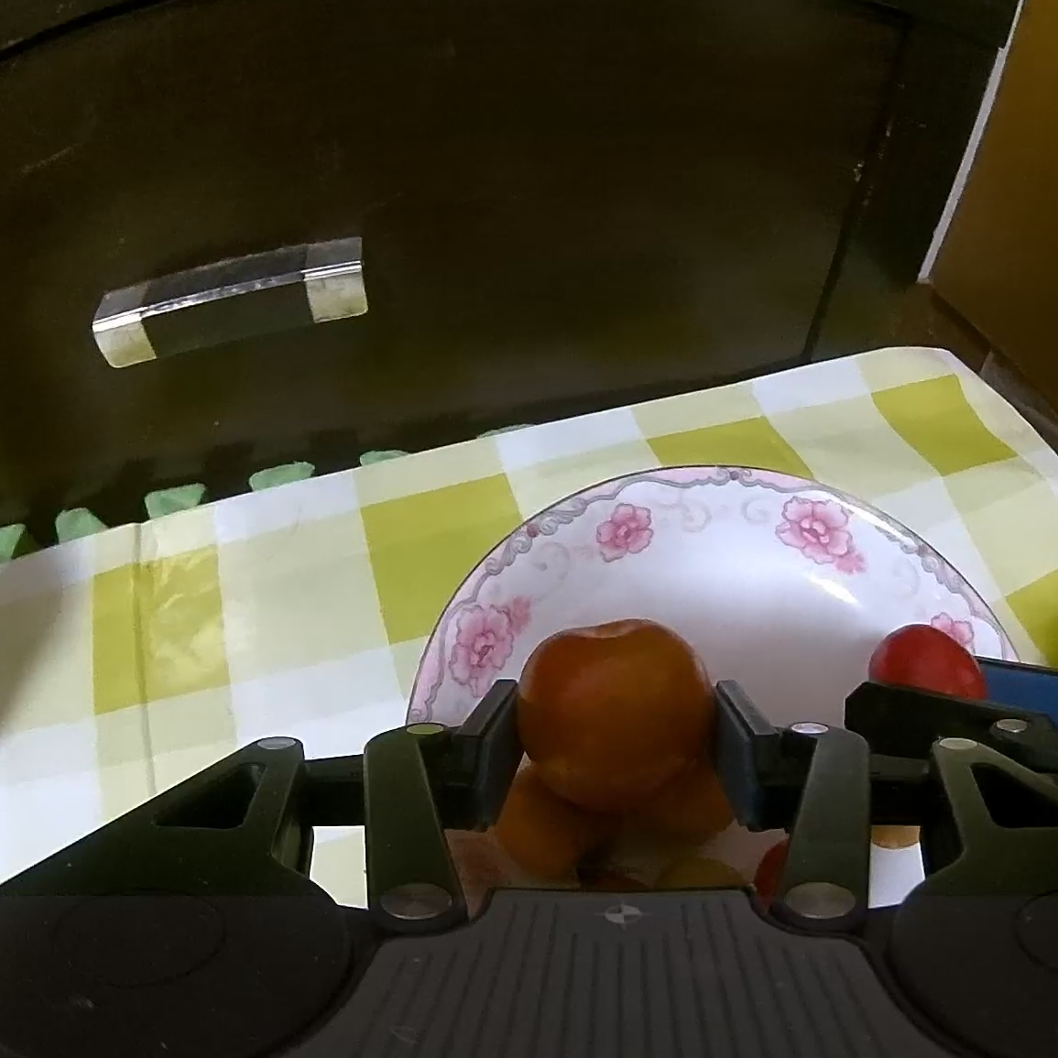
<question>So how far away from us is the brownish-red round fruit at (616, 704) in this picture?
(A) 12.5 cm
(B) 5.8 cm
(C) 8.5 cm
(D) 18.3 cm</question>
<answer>(A) 12.5 cm</answer>
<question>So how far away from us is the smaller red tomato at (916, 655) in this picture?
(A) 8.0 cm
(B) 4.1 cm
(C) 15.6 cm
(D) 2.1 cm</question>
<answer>(C) 15.6 cm</answer>
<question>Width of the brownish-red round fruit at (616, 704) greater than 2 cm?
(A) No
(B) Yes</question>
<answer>(B) Yes</answer>
